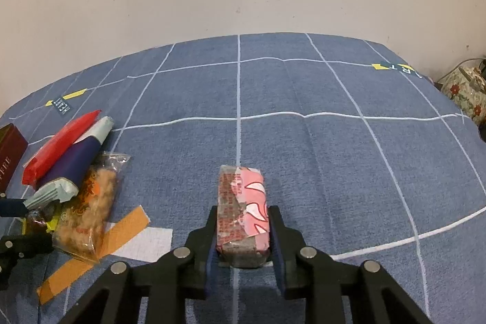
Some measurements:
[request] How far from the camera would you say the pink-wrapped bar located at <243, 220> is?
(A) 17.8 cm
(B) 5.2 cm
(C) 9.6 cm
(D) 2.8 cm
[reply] C
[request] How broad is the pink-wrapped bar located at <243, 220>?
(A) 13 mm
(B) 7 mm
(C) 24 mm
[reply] C
